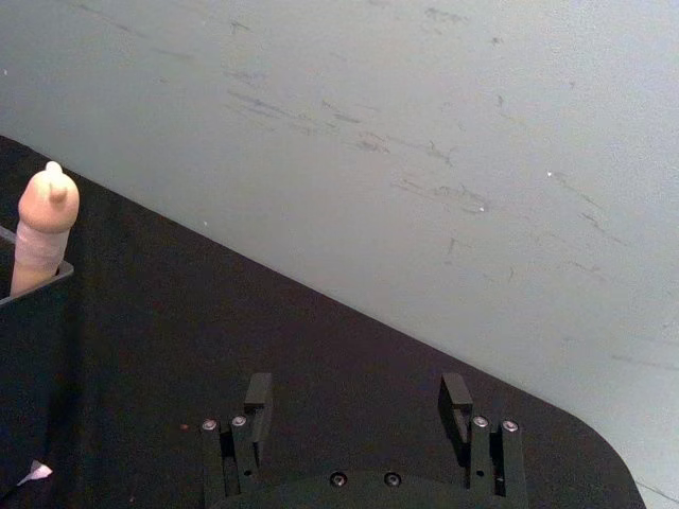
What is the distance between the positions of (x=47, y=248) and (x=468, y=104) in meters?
0.327

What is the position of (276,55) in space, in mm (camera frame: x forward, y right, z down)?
(388, -57, -186)

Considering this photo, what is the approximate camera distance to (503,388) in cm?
41.0

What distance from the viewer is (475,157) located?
1.217ft

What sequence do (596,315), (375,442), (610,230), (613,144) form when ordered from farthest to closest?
(596,315)
(610,230)
(613,144)
(375,442)

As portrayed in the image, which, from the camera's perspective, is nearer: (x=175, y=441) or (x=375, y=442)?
(x=175, y=441)

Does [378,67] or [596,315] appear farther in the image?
[596,315]

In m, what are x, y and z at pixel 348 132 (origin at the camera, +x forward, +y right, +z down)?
(0.395, 0.011, -0.116)

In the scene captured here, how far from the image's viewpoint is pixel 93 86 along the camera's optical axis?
0.453 m

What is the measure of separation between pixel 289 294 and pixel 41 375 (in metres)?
0.256

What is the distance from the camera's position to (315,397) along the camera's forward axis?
32.4 cm

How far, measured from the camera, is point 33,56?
1.511 ft

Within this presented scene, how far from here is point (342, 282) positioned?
45.3 cm

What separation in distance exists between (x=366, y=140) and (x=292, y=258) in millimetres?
151

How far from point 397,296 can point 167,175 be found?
0.288 m

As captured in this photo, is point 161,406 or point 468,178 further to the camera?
point 468,178

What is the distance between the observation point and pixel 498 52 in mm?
338

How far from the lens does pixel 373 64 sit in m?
0.367

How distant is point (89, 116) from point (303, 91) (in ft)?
0.851

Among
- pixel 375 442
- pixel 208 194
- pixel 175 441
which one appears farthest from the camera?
pixel 208 194

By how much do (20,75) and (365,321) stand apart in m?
0.480

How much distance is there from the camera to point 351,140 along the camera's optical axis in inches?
15.63

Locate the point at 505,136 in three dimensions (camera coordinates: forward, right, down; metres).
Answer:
(0.358, 0.145, -0.102)
